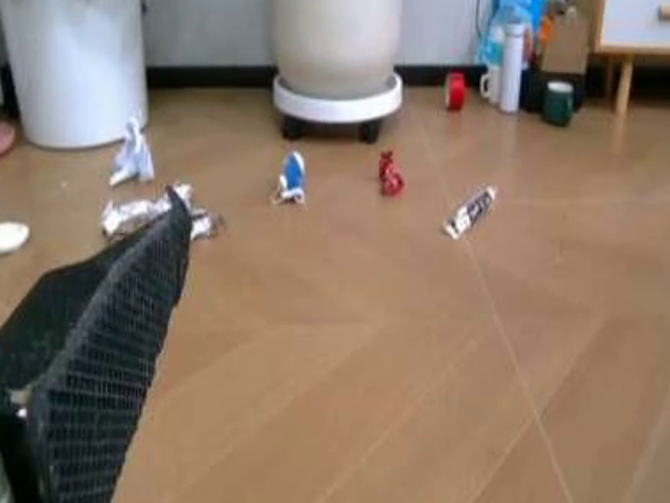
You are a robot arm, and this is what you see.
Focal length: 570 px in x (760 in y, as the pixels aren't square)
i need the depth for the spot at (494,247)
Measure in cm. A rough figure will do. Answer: I'd estimate 116 cm.
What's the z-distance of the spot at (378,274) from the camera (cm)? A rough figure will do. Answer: 109 cm from the camera.
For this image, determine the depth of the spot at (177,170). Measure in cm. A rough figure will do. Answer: It's roughly 150 cm from the lens.
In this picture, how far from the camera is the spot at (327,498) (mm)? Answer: 713 mm.
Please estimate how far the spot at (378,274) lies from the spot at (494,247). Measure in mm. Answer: 258 mm or so.
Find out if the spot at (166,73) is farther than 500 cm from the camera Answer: No.
